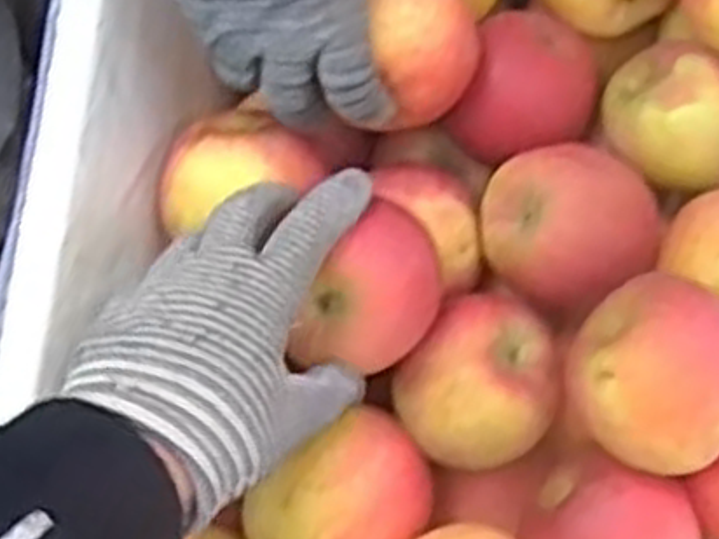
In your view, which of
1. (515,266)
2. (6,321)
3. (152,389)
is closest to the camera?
(152,389)

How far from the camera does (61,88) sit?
50.3 centimetres

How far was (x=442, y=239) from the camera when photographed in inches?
21.78

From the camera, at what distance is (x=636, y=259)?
1.726ft

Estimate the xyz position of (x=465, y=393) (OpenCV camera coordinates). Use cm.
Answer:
(4.4, 5.2, 51.0)

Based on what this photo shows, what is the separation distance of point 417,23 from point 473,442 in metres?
0.178

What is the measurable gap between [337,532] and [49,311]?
0.471ft

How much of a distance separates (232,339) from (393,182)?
0.144 m

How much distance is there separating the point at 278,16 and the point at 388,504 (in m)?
0.204

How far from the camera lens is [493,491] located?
1.872ft

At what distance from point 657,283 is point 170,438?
0.664ft

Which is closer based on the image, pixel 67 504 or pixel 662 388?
pixel 67 504

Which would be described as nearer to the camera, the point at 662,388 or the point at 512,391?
the point at 662,388

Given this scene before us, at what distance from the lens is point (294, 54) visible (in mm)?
500

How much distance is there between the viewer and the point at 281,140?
21.54 inches

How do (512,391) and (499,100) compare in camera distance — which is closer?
(512,391)

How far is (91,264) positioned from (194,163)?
65 mm

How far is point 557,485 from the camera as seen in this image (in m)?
0.524

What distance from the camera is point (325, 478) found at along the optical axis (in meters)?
0.504

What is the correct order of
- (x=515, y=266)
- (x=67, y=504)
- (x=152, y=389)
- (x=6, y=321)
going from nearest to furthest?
1. (x=67, y=504)
2. (x=152, y=389)
3. (x=6, y=321)
4. (x=515, y=266)

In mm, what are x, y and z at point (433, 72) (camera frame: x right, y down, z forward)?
(32, -85, 525)

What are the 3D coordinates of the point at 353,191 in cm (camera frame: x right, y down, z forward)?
(-0.2, -3.1, 48.6)

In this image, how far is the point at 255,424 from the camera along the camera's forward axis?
17.53 inches
